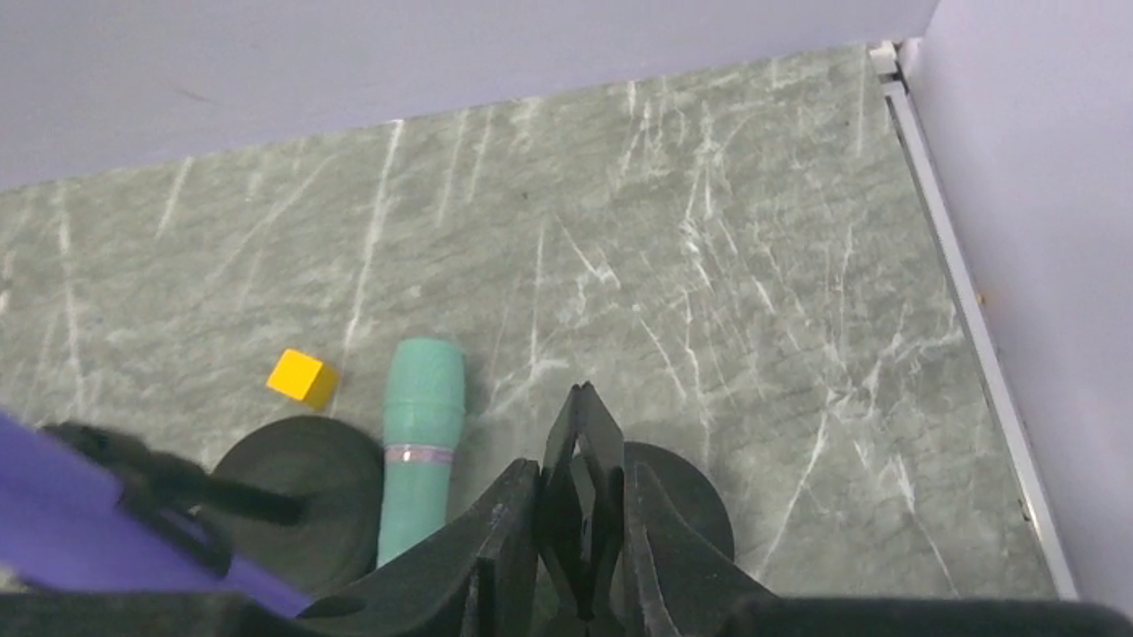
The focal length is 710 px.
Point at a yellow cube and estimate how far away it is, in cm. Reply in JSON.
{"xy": [303, 378], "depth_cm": 40.4}
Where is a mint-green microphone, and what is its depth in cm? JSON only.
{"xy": [423, 399], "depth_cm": 37.9}
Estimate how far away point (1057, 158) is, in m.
0.369
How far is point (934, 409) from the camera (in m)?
0.404
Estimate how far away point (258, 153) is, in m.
0.484
